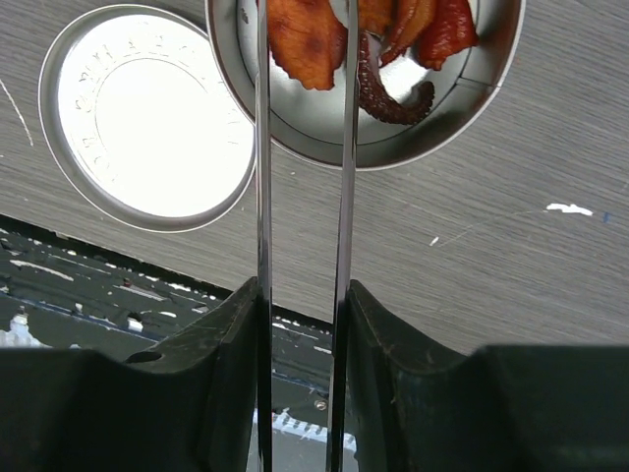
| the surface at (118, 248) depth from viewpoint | 29.3 centimeters |
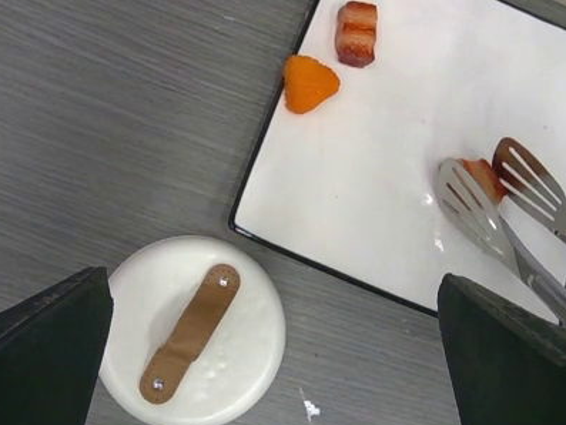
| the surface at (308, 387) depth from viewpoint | 33.1 centimeters |
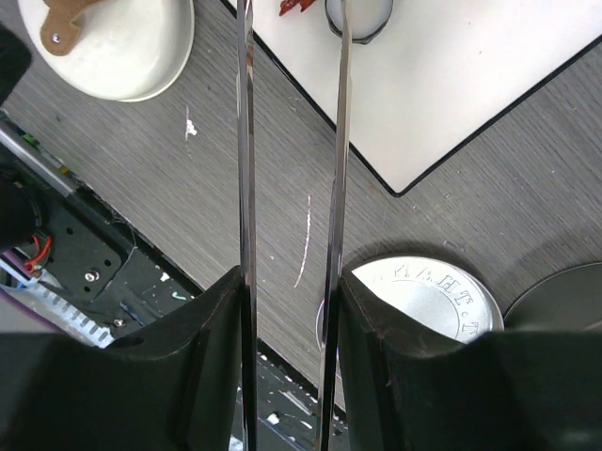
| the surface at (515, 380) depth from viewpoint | 3.2 centimeters |
